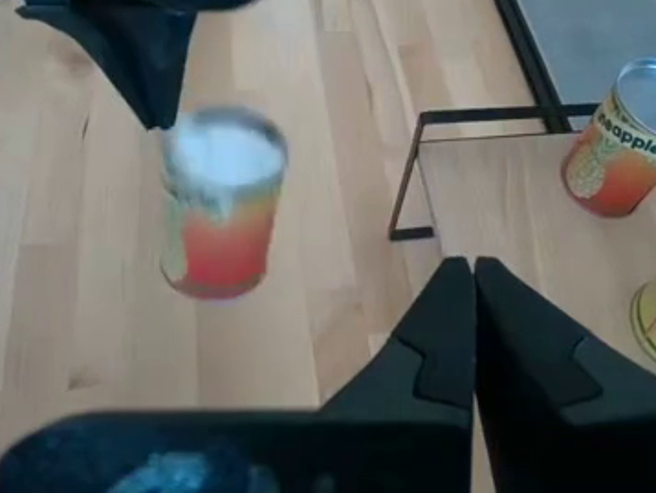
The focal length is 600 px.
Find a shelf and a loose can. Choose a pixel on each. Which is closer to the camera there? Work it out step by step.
Shelf: at (495, 182), depth ≈ 44.4 cm
Loose can: at (220, 211), depth ≈ 30.5 cm
Comparison: 30.5 < 44.4
Closer to the camera: loose can
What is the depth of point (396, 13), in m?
0.741
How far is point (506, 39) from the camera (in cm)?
74.8
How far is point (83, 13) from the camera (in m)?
0.265
